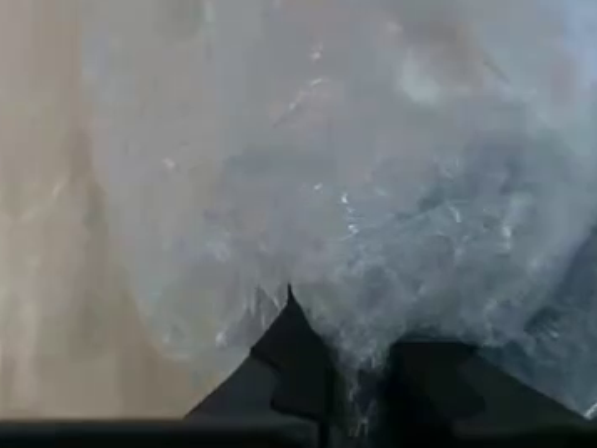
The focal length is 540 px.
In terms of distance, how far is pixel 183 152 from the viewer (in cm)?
21.6

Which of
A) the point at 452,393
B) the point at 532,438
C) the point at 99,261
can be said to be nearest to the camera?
the point at 532,438

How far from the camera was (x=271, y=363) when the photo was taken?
0.236 ft

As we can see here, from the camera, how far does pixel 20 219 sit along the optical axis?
0.210 m

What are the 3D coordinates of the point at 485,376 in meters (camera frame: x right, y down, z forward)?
(0.024, 0.019, 0.068)

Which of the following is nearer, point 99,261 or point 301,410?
point 301,410

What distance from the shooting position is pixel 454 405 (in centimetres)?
6.1

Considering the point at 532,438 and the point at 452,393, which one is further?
the point at 452,393

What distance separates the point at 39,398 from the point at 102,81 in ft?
0.416

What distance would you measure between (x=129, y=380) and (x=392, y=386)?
16.1cm

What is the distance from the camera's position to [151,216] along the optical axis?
0.214 meters

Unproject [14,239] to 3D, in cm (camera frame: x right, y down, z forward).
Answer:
(-11.0, 0.6, 21.0)

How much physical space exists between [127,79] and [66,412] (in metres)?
0.133

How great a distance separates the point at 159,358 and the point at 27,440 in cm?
18.4

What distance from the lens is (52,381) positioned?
8.12 inches

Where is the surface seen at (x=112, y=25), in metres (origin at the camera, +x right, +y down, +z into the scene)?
(-0.077, -0.082, 0.223)

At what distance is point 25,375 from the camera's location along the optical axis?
0.205m

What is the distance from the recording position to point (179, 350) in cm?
21.0

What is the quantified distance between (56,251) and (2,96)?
0.216 feet

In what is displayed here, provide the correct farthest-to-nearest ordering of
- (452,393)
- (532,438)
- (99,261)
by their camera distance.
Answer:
1. (99,261)
2. (452,393)
3. (532,438)

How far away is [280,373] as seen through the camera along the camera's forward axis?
0.227ft

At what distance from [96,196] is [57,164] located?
20 mm
